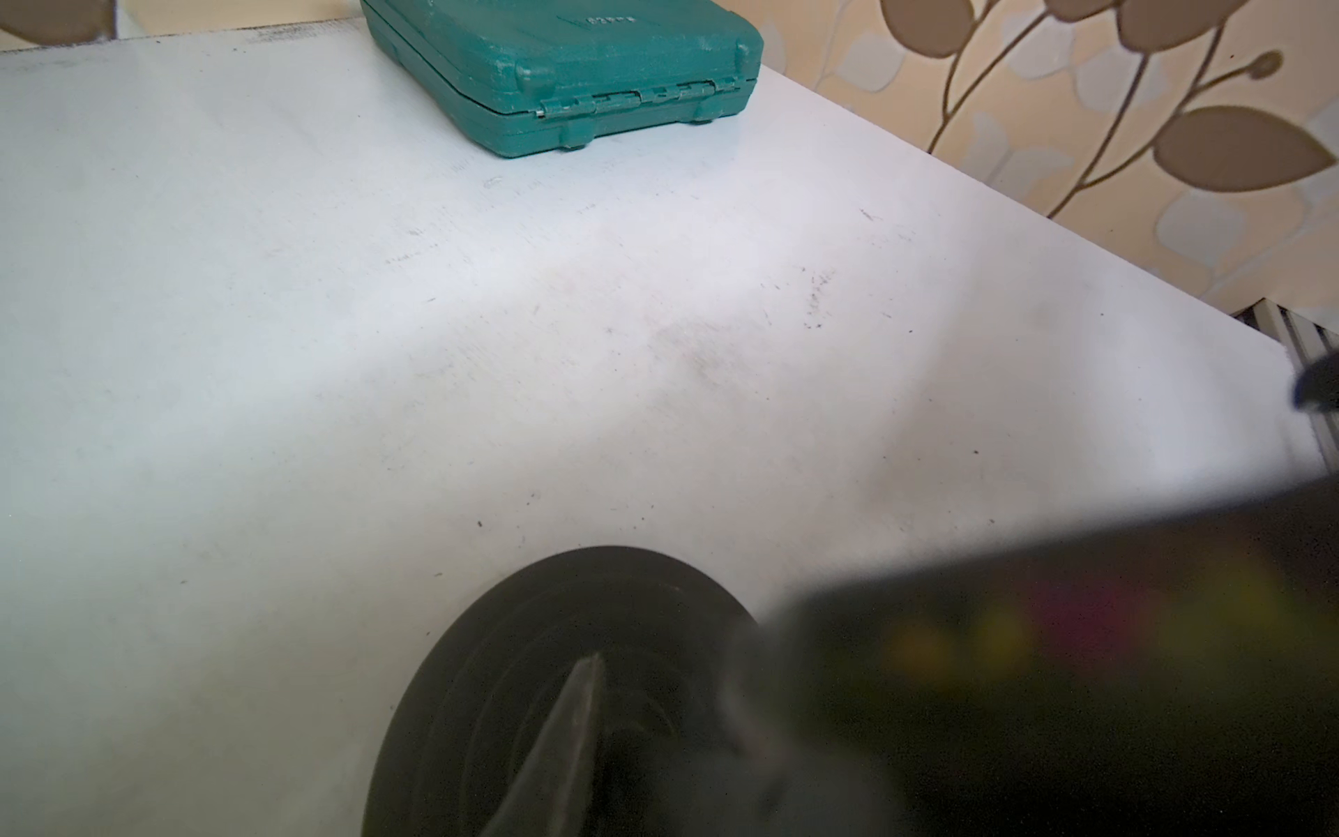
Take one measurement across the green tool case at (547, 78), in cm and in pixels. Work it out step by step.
Actual size ≈ 24.8 cm
Edge pixels: (415, 78), (757, 78)
Size in pixels = 757 - 415 = 342 px
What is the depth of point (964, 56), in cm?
46.4
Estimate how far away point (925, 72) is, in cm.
48.6
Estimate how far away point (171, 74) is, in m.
0.27
